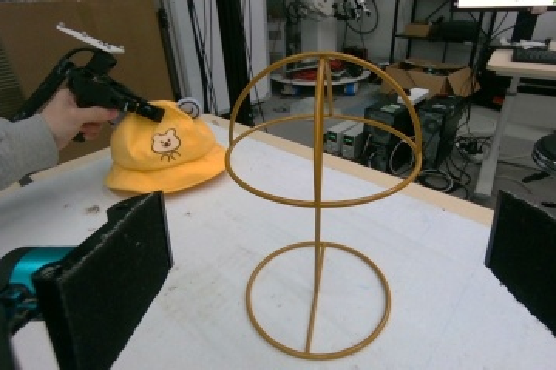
Q1. Let's figure out how wide the yellow fabric is. Use cm. Leave out the unit.
A1. 17.5

Q2. Can you tell how far the yellow fabric is from the camera, in cm? Leave out the unit.
A2. 53.2

Q3. Give me the direct distance from the yellow fabric at (167, 153) to the brim at (172, 179). Use cm. Leave out the unit.
A3. 4.2

Q4. Estimate how far from the lens the brim is. Use cm. Leave out the unit.
A4. 53.5

